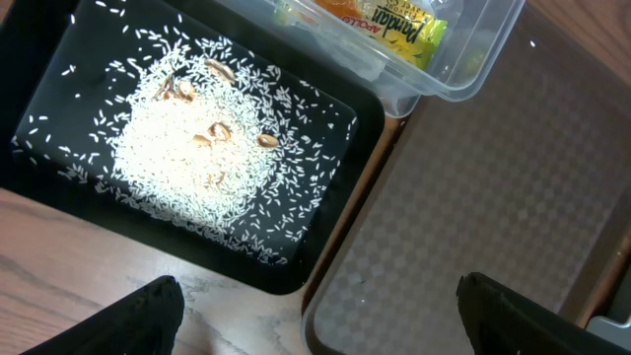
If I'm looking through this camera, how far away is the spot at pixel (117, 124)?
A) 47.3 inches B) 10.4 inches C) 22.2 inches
B
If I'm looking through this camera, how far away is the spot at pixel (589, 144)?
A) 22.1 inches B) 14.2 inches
B
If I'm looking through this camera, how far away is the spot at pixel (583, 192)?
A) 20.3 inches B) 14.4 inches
B
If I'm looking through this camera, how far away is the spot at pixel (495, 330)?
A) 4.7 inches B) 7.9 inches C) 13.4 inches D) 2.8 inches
D
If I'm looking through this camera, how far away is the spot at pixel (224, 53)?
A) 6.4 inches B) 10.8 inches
B
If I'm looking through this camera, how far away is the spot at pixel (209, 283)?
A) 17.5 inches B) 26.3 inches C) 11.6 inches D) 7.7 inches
C
